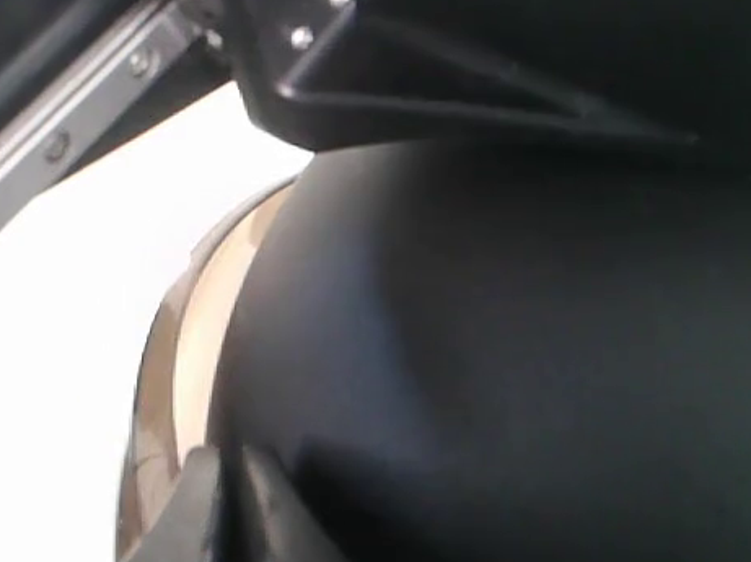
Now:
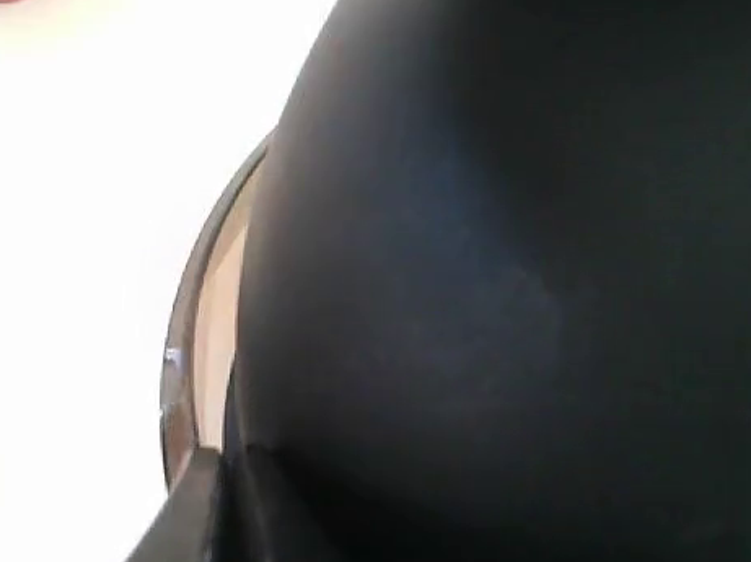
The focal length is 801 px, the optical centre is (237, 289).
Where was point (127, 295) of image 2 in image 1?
[115, 359]
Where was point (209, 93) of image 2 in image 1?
[202, 166]
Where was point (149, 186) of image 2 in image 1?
[140, 253]
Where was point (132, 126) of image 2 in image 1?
[127, 193]
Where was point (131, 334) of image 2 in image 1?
[117, 398]
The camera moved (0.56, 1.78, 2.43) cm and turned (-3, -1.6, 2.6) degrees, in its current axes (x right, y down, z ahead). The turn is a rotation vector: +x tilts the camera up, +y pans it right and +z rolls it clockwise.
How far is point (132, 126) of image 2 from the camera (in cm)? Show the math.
Same point in image 1: (127, 193)
Lens distortion: small
Corrected for the turn = (127, 193) rotated by (3, 1.6, -2.6) degrees = (144, 155)
Shift in y = 155 - 126 = 29 px
Pixels from centre = 155 - 289 = -134 px
Depth = (focal length × move down - pixels from centre × move ahead) / shift = (801 × 1.78 - (-134) × 2.43) / 29 = (1425.78 - (-325.62)) / 29 = 1751.4 / 29 = 60.4 cm
